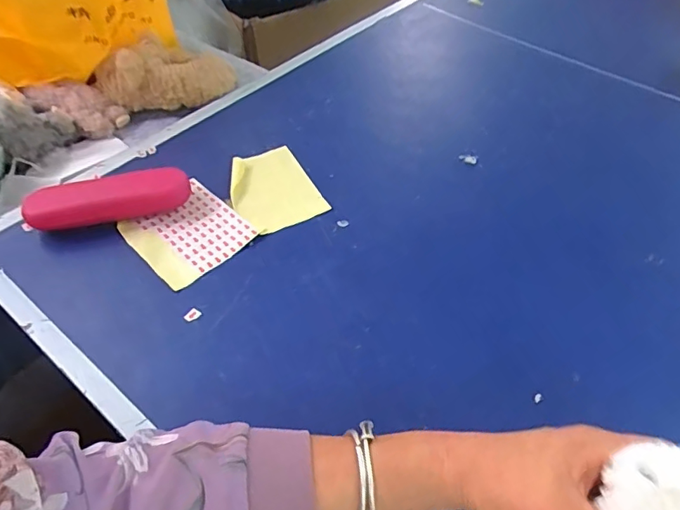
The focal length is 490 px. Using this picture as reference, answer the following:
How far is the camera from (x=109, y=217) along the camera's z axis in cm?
50.0

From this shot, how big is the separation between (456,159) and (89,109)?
0.455m

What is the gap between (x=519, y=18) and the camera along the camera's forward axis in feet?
2.824

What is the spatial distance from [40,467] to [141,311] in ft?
0.592

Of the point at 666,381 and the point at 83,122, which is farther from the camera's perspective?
the point at 83,122

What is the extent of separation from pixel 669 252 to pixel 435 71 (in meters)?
0.407

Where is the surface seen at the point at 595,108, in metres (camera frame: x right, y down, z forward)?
(0.335, -0.192, 0.630)

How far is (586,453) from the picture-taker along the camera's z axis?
27.3 cm

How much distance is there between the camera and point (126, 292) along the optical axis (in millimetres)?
463

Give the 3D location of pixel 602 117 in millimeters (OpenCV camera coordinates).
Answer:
(338, -177, 616)

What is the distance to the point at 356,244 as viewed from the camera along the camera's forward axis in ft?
1.645

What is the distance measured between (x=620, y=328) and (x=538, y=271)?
87 millimetres

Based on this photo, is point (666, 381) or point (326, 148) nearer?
point (666, 381)

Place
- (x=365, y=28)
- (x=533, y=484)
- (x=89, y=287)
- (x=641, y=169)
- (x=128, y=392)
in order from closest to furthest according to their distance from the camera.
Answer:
(x=533, y=484) → (x=128, y=392) → (x=89, y=287) → (x=641, y=169) → (x=365, y=28)

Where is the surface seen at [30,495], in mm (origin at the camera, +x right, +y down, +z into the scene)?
(-153, 119, 254)

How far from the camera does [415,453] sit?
30.2 cm

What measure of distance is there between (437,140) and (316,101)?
17.0 centimetres

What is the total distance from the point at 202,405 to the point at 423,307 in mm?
206

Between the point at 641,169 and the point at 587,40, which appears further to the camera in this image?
the point at 587,40

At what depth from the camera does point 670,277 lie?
1.540 ft

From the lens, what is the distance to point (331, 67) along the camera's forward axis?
71.3 cm

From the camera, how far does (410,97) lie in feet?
2.250

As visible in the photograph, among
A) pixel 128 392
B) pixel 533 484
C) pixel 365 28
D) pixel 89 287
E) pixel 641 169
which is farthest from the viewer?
pixel 365 28
